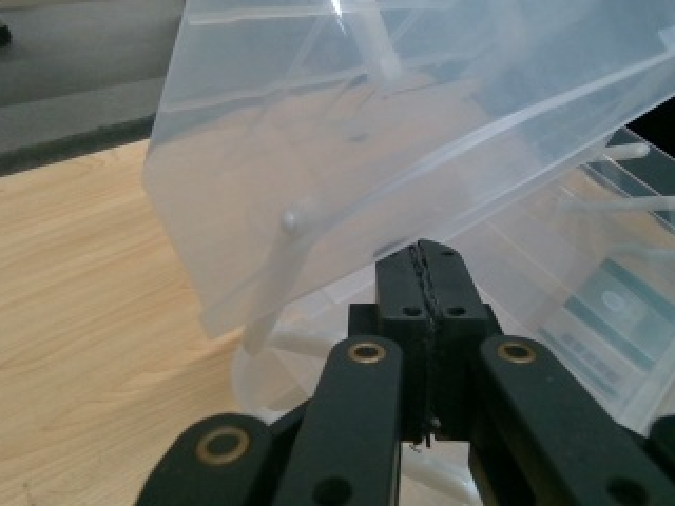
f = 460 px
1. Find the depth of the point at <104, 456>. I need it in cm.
roughly 28.0cm
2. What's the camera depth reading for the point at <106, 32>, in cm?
roughly 168.9cm
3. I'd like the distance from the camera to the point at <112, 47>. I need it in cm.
roughly 163.4cm
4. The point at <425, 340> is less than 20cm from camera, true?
yes
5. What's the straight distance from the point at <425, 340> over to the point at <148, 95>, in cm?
roughly 160.6cm
